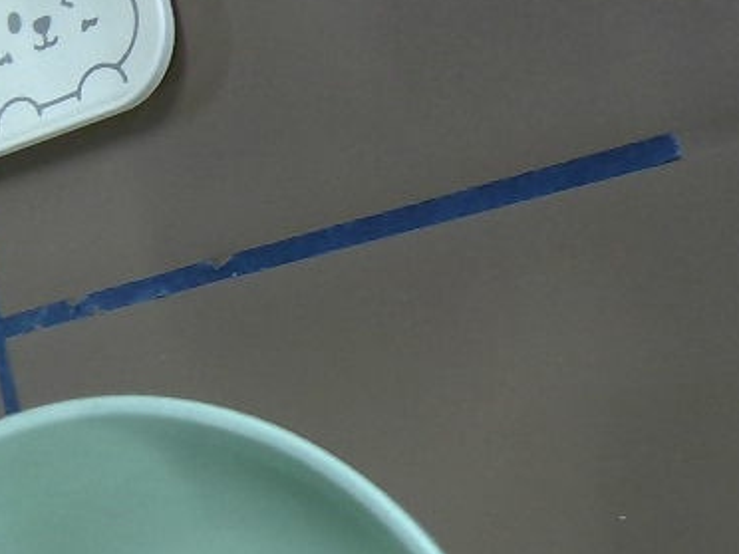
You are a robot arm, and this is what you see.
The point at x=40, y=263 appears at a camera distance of 0.44 m.
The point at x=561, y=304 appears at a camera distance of 0.33 m.
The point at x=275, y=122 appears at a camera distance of 0.38 m.
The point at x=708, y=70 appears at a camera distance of 0.30 m.
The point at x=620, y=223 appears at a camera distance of 0.32 m.
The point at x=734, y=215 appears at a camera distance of 0.30 m.
